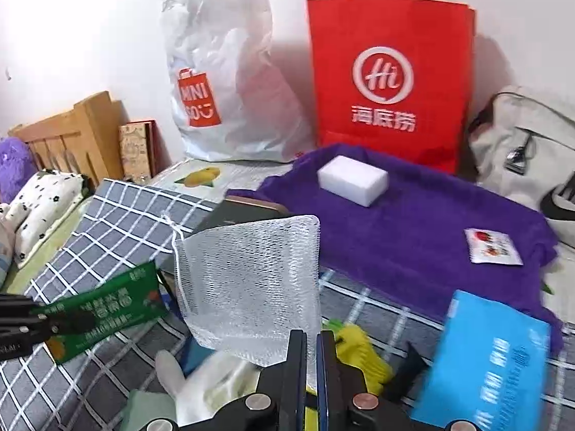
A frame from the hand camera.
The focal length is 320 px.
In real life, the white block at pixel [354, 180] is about 8.9 centimeters long.
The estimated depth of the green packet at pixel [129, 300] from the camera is 23.8 centimeters.
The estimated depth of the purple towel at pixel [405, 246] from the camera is 34.2 centimeters.
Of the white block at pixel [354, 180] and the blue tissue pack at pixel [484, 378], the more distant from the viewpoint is the white block.
